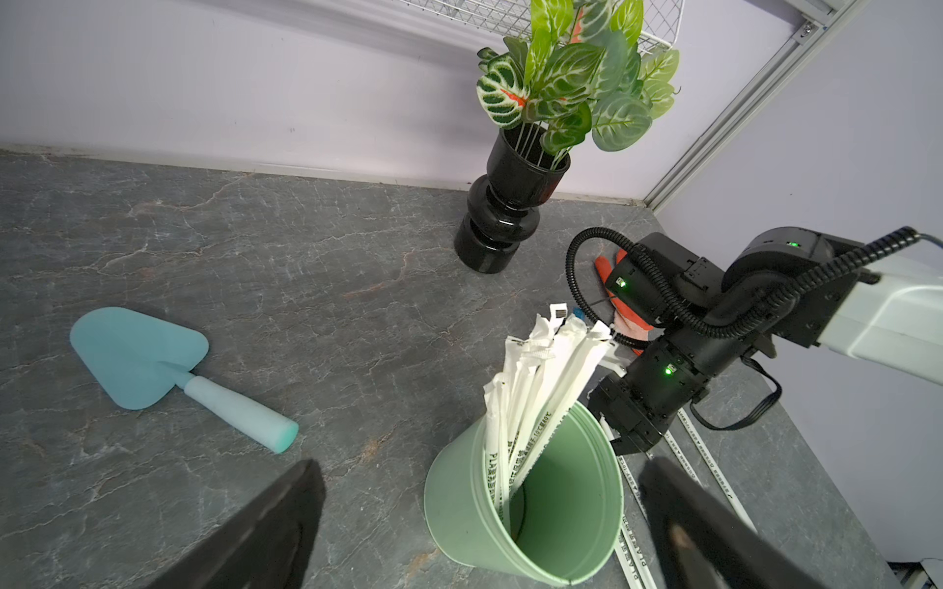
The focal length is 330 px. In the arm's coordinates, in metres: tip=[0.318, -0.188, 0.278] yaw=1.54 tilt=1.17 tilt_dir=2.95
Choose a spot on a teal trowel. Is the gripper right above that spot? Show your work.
Teal trowel: pixel (139, 352)
Where the gripper would land: (370, 539)
Offset right in the image: about -0.225 m
Offset up in the image: about 0.122 m
Image right, in the arm's axes = (cos(yaw), sin(yaw)) = (cos(1.54), sin(1.54)) = (0.031, 1.000)
Image up, in the arm's axes = (-sin(yaw), cos(yaw)) = (-1.000, 0.031)
Move = offset right * image right + offset up * image up = -0.225 * (0.031, 1.000) + 0.122 * (-1.000, 0.031) = (-0.129, -0.221) m
Goal = tip + move = (0.318, -0.188) + (-0.129, -0.221) = (0.189, -0.409) m
Length of the move = sqrt((-0.129)^2 + (-0.221)^2) = 0.256 m
Lined up (within 0.02 m)? 0.256 >= 0.02, so no
